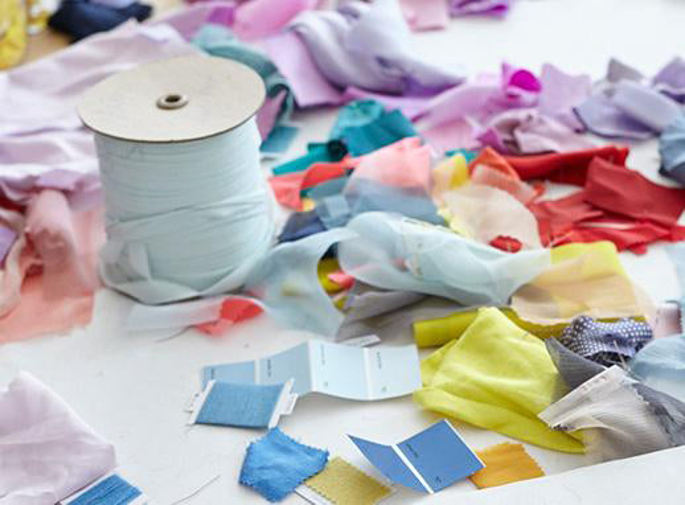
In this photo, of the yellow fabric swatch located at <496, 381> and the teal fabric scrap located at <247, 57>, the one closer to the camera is the yellow fabric swatch.
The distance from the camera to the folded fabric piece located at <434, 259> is 667 mm.
